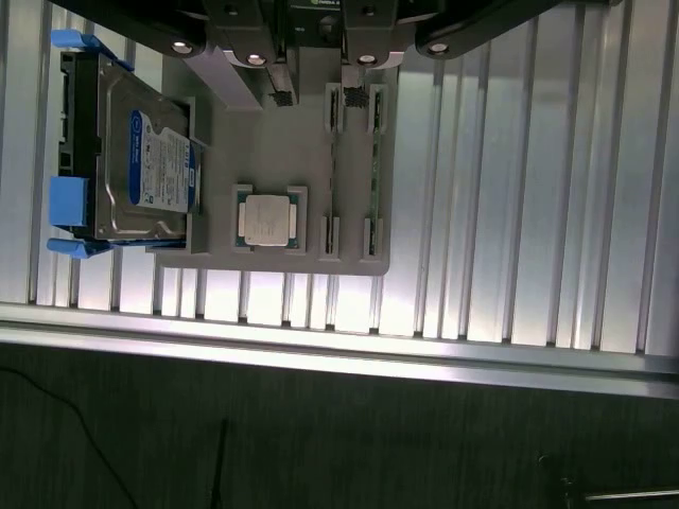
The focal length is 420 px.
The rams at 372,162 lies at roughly 14.3 inches from the camera.
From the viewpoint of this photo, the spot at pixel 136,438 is 50.6 inches away.
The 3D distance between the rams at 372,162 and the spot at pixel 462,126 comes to 3.4 inches.
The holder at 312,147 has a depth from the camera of 14.4 inches.
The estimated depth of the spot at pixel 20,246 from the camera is 15.3 inches.
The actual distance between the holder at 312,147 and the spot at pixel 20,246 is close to 11.4 inches.
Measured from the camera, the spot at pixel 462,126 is 14.5 inches away.
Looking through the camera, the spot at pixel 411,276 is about 14.7 inches away.
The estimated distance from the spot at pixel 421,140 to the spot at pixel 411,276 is 4.7 inches.
